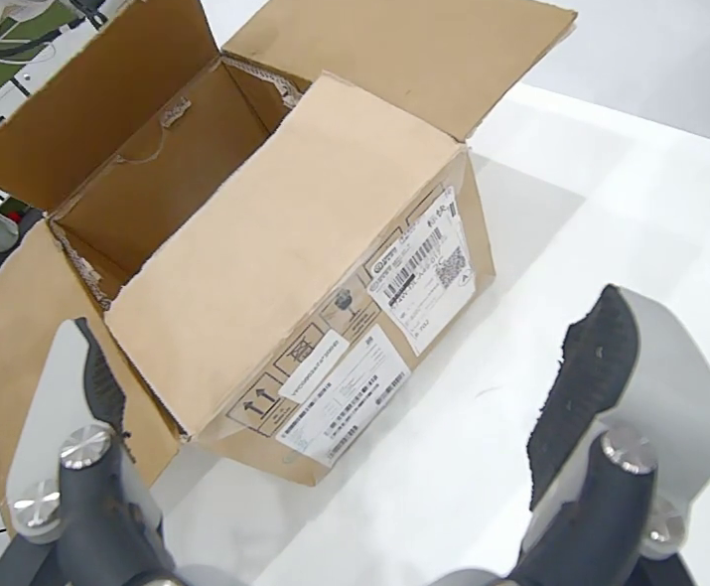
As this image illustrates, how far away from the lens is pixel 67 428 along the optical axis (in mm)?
85

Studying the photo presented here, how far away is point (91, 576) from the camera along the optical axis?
6.3cm

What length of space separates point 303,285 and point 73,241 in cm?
26.4

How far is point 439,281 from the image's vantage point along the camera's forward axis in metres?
0.34

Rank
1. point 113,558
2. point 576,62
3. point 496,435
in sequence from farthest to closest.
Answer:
1. point 576,62
2. point 496,435
3. point 113,558

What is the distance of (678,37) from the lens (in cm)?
126.4

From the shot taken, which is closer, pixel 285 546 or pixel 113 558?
pixel 113 558

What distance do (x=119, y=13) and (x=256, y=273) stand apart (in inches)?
10.56

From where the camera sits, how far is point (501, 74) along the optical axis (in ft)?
0.94

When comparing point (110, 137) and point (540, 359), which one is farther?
point (110, 137)

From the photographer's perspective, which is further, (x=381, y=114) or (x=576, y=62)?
(x=576, y=62)

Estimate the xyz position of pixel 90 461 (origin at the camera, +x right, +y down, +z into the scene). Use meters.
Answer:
(-0.044, 0.028, 0.076)

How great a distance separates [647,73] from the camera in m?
1.24

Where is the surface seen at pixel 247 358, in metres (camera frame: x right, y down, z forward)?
(-0.062, 0.036, 0.261)

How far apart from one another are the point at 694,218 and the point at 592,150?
0.371 feet

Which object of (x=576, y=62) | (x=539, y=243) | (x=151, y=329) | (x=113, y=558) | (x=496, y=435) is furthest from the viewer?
(x=576, y=62)

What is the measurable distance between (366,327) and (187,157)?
0.28 meters

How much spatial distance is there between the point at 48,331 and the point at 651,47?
5.213ft

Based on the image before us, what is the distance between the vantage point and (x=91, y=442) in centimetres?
8.0

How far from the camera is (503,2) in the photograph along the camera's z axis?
12.33 inches

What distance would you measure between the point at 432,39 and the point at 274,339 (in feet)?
0.77

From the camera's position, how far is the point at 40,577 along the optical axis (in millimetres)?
70

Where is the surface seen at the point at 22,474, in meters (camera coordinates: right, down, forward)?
(-0.059, 0.032, 0.080)
